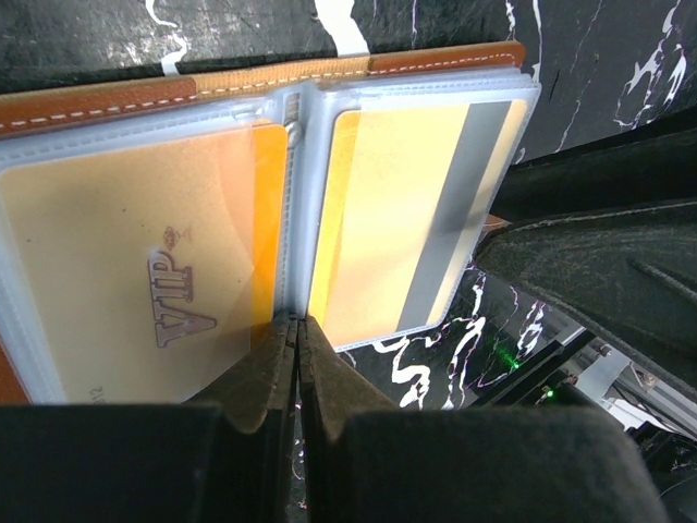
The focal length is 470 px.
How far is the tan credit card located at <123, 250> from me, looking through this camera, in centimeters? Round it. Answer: 9 centimeters
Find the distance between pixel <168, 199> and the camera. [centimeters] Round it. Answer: 9 centimeters
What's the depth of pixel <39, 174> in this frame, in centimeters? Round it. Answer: 7 centimeters
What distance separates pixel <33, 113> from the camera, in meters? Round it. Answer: 0.07 meters
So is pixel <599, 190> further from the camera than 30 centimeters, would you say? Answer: no
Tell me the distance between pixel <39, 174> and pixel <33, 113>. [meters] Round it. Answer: 0.01 meters
